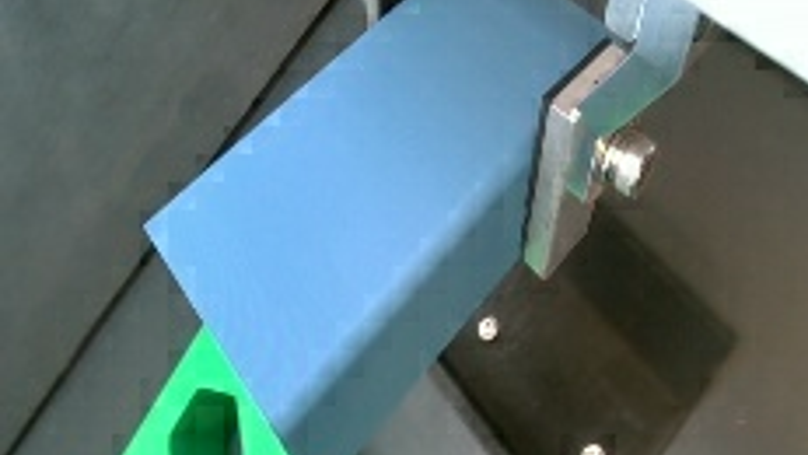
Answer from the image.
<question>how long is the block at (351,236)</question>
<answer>11.0 cm.</answer>
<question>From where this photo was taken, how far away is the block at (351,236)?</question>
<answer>11.7 cm.</answer>
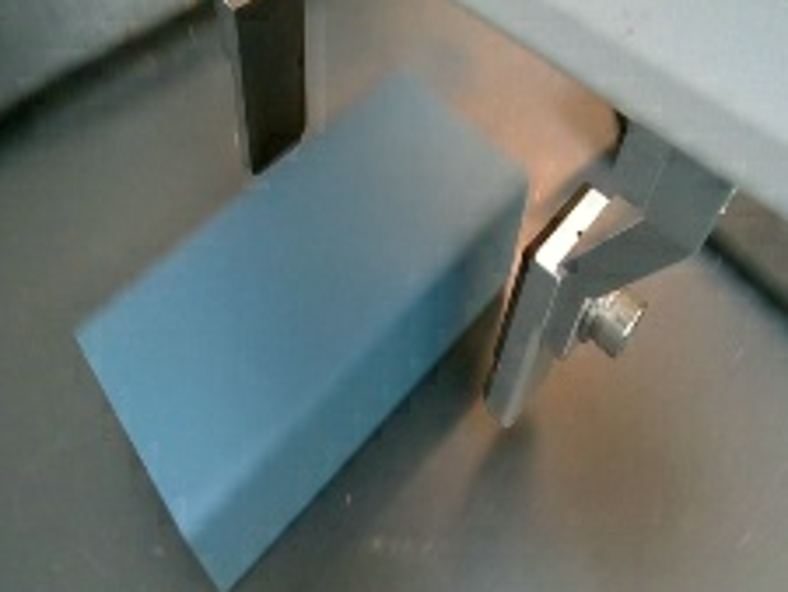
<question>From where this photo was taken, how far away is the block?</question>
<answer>11.4 cm.</answer>
